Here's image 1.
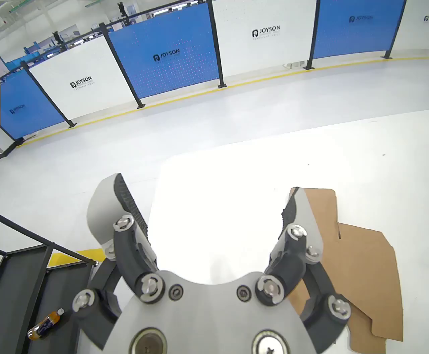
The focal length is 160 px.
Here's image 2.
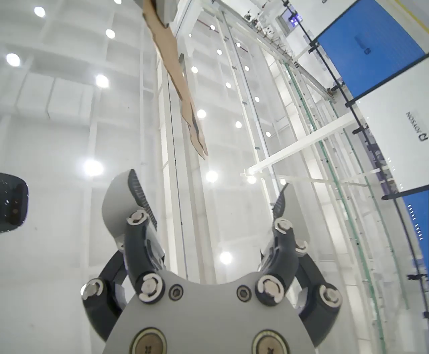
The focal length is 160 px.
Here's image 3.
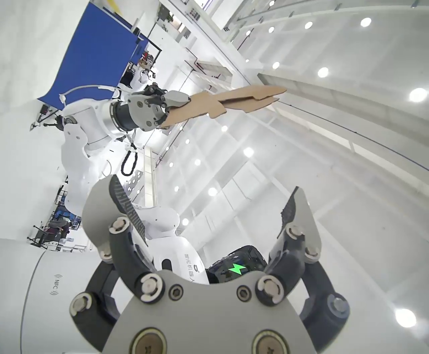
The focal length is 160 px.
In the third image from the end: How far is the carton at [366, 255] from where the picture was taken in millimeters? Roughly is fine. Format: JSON {"result_mm": 222}
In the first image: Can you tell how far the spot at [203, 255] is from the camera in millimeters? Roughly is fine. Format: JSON {"result_mm": 285}
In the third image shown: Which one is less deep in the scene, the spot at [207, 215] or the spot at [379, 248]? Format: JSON {"result": "spot at [379, 248]"}
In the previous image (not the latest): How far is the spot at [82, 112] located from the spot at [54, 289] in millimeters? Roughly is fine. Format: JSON {"result_mm": 3927}
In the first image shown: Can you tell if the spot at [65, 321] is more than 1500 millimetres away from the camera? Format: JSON {"result": false}
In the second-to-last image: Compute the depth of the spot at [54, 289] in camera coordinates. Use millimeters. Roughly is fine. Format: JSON {"result_mm": 2545}
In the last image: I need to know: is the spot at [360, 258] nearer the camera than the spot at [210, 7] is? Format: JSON {"result": true}
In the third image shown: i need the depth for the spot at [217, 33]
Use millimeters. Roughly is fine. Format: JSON {"result_mm": 5060}
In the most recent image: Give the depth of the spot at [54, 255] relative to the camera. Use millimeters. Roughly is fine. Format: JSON {"result_mm": 330}
